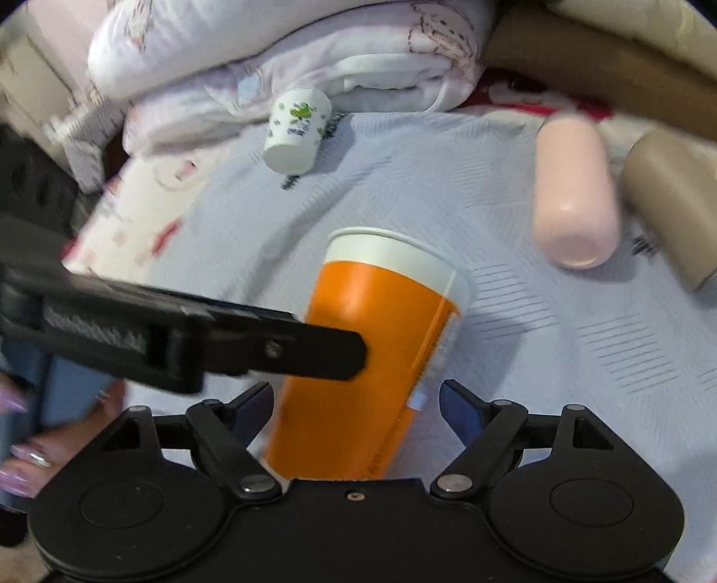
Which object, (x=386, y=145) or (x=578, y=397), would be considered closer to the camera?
(x=578, y=397)

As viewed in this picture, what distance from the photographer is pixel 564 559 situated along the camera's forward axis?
33mm

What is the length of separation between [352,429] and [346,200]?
0.22 m

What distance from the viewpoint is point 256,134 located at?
1.347 feet

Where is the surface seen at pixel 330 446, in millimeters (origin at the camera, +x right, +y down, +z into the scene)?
(-11, 60, 141)

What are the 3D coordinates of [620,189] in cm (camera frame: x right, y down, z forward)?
(21.0, -9.7, 19.0)

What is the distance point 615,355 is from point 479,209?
150mm

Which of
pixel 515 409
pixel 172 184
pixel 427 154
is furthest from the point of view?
pixel 172 184

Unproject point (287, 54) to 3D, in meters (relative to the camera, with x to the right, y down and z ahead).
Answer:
(-0.082, -0.312, 0.310)

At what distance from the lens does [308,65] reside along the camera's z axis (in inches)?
12.01

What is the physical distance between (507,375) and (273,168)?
309mm

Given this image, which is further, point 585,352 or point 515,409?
point 585,352

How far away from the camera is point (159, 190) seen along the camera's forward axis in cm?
47.8

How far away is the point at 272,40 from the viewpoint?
30.3 centimetres

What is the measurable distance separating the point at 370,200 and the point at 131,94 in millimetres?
528

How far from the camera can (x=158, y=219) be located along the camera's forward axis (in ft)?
1.44

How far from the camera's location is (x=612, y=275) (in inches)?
7.31

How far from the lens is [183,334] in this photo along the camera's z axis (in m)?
0.08

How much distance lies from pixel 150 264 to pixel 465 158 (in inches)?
16.19

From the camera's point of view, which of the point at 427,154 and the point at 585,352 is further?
the point at 427,154

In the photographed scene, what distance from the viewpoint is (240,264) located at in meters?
0.30

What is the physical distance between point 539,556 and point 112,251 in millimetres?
619

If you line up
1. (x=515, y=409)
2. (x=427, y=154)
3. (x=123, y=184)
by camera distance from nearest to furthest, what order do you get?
(x=515, y=409), (x=427, y=154), (x=123, y=184)
